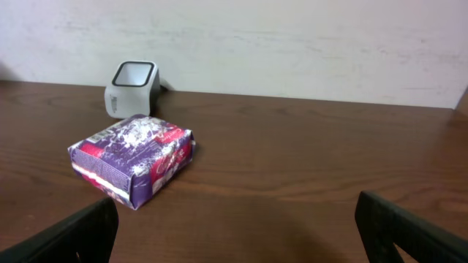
Prompt: Measuring the purple snack pack's sideways offset from the gripper along the camera's right-to-left axis, is it negative or positive?
Response: Positive.

Prompt: To push the purple snack pack off the nearer of the photo's left and right edges, which side of it do I poke, right or left?
Response: Right.

Prompt: Would you disagree or agree with calling it a mistake to say the white barcode scanner is right of the gripper from the camera's view?
Response: Agree.

Prompt: In a depth map coloured red for near and blue for far, would the white barcode scanner be redder than the purple snack pack?
Response: No.

Prompt: If the gripper pulled the white barcode scanner sideways toward itself, which way would the white barcode scanner slide, right or left, from the camera's view?
Response: Right.

